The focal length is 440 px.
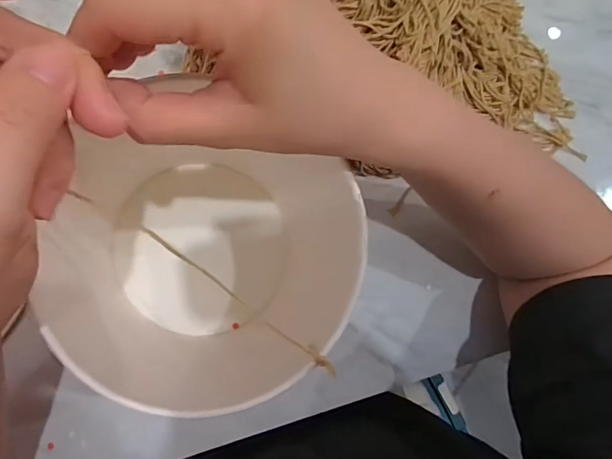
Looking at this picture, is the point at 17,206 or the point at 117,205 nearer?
the point at 17,206

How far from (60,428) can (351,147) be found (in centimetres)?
30.0

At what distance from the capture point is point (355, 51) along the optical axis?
18.5 cm

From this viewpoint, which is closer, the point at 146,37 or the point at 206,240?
the point at 146,37

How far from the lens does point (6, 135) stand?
0.371 feet

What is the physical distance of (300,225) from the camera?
1.125ft

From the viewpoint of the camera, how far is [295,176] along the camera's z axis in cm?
34.3

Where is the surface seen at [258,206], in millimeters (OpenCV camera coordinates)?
(-37, -18, 342)

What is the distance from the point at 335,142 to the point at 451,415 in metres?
0.60

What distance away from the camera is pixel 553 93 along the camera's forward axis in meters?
0.40

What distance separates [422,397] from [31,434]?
408mm

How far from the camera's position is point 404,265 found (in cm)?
36.7

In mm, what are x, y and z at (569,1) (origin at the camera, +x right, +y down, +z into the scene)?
(247, -215, 430)

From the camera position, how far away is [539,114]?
15.72 inches

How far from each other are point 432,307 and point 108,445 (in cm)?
27.2

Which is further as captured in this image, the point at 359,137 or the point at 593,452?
the point at 593,452

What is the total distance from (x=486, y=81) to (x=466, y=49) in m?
0.04

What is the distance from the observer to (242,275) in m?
0.34

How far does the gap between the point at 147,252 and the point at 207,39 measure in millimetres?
213

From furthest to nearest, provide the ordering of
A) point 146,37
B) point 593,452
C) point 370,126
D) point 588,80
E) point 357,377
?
point 588,80, point 357,377, point 593,452, point 370,126, point 146,37

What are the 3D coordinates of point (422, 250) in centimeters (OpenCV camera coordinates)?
(9.5, 1.7, 36.9)

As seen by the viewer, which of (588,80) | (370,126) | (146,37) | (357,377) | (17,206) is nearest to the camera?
(17,206)

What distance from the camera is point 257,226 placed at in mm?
341
